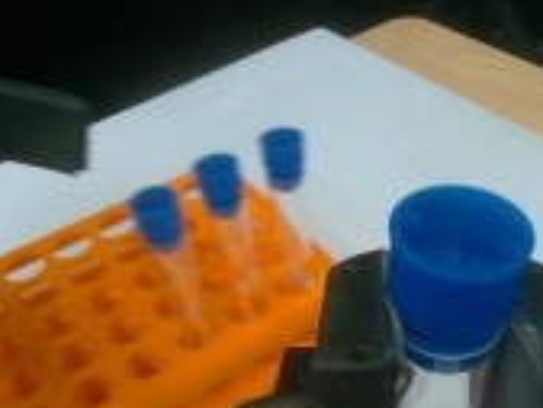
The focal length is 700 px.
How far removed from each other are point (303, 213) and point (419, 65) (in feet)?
1.10

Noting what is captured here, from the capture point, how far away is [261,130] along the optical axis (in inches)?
19.36

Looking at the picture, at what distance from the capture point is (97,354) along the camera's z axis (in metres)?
0.28

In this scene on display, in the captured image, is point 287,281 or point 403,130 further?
point 403,130

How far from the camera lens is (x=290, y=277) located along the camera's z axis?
293 mm

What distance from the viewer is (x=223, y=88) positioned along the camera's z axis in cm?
54.8

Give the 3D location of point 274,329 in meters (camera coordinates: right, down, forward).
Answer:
(0.002, 0.051, 0.281)

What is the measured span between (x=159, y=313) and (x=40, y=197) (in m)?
0.20

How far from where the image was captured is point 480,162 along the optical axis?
0.42m

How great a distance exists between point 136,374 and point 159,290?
1.58 inches

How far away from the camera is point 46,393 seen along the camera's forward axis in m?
0.27

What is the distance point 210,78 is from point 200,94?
25 mm

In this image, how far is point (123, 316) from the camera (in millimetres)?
298

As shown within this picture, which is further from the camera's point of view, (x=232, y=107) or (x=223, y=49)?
(x=223, y=49)

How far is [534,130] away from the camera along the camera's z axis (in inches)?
18.61

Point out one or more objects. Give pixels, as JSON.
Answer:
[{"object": "clear test tube", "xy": [461, 268]}]

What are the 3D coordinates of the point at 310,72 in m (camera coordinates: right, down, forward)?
(0.032, -0.100, 0.548)

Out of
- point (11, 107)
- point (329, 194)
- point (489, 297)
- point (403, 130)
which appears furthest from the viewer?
point (403, 130)
